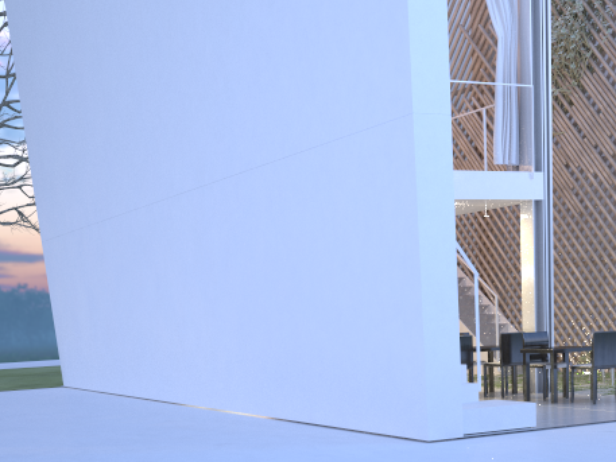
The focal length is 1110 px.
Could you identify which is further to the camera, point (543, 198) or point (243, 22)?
point (543, 198)

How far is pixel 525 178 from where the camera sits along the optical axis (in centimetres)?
783

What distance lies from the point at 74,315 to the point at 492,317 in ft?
12.9

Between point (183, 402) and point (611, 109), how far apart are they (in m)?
4.14

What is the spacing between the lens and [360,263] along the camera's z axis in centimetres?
585

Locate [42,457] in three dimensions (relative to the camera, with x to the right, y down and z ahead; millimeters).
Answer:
(-1309, 1050, 5614)

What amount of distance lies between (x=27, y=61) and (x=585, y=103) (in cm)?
511

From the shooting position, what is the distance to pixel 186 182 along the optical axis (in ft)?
26.6

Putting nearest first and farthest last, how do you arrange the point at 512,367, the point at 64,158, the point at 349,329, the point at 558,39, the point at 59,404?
the point at 349,329 < the point at 512,367 < the point at 59,404 < the point at 558,39 < the point at 64,158

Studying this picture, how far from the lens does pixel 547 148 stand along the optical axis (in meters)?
7.93

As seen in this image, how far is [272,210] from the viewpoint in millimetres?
6821

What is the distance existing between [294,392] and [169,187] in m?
2.26

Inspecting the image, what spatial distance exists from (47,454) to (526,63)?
4.05 meters

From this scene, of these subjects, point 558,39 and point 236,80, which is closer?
point 236,80

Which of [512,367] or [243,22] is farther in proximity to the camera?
[512,367]

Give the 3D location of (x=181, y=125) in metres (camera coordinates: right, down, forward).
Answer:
(-0.79, -0.59, 8.13)

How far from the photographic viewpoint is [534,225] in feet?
26.0

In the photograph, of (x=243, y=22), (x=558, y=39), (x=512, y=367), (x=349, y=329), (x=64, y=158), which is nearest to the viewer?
(x=349, y=329)

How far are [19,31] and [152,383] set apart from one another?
4.09 meters

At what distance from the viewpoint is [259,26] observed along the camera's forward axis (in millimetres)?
6848

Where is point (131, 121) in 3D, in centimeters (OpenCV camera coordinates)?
(-124, -68, 911)

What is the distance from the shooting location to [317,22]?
6187 mm

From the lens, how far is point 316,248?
20.7ft
